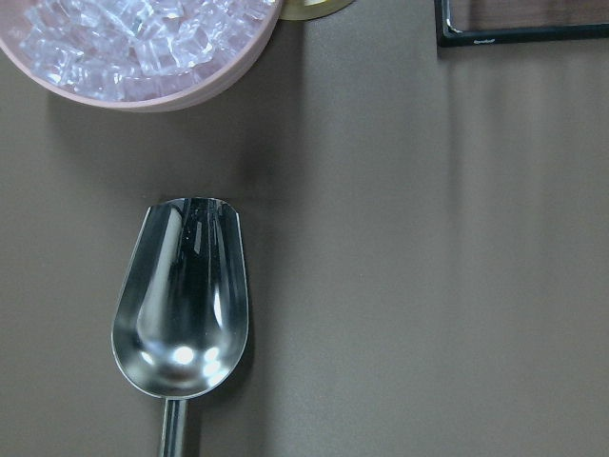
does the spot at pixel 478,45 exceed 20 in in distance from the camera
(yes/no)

no

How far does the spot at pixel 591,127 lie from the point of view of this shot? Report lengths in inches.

13.7 in

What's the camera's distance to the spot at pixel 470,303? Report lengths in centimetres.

34.7 cm

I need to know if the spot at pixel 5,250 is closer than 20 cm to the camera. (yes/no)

no

